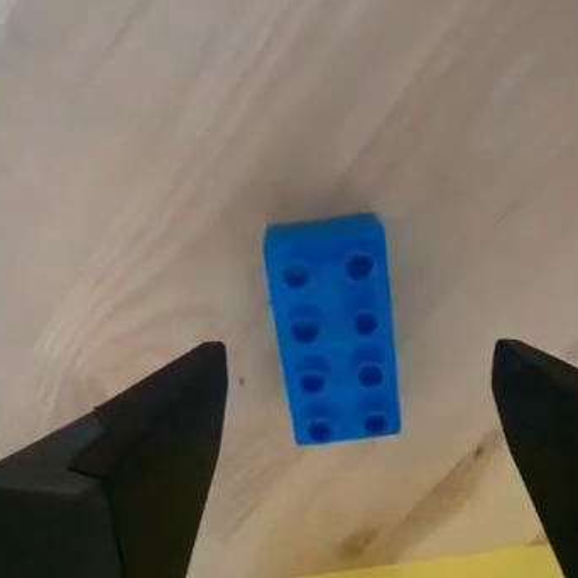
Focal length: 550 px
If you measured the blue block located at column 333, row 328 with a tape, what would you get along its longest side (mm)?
Around 64 millimetres
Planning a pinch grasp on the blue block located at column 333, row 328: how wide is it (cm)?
Around 3.1 centimetres
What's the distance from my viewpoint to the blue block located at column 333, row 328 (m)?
Around 0.144 metres
